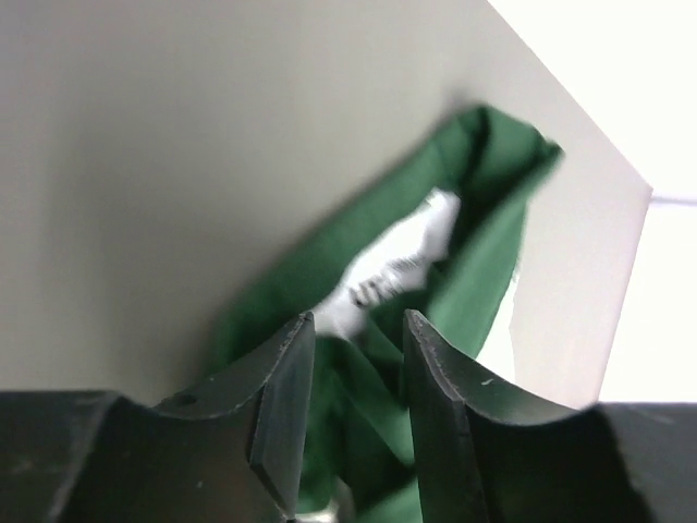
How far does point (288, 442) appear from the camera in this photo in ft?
0.31

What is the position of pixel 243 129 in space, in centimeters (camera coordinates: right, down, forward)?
(-3.1, -3.7, 11.8)

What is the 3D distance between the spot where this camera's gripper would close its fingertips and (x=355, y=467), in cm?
6.1

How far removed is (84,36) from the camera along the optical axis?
0.09 metres

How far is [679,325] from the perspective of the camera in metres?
0.65

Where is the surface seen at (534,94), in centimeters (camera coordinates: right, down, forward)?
(10.5, -9.8, 24.6)

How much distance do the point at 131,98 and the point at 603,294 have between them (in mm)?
558

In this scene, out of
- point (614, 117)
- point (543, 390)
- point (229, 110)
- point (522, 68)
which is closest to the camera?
point (229, 110)

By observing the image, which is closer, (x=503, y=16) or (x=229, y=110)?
(x=229, y=110)

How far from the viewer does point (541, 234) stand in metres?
0.31

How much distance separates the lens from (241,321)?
0.432 feet

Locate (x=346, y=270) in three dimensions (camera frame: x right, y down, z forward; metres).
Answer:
(-0.003, 0.003, 0.162)

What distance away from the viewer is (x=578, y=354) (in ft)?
1.61

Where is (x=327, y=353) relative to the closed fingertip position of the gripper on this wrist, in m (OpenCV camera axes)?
(-0.011, 0.015, 0.011)

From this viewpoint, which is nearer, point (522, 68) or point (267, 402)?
point (267, 402)

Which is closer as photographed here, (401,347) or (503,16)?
(401,347)

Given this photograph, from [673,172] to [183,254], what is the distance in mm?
618

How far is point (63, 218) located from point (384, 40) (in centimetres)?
11.6

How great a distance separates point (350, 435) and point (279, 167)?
0.10m

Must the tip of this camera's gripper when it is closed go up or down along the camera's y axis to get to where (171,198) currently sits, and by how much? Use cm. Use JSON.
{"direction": "up", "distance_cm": 3.5}

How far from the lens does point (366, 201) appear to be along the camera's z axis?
0.16 m

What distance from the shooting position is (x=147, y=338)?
112 millimetres

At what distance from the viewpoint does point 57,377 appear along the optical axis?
9.8cm

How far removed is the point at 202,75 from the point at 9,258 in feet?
0.20

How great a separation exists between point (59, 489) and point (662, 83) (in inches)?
13.88

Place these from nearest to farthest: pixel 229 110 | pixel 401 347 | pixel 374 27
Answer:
1. pixel 229 110
2. pixel 374 27
3. pixel 401 347

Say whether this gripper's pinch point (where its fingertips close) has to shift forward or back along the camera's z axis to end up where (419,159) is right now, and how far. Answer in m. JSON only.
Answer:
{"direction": "forward", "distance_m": 0.030}
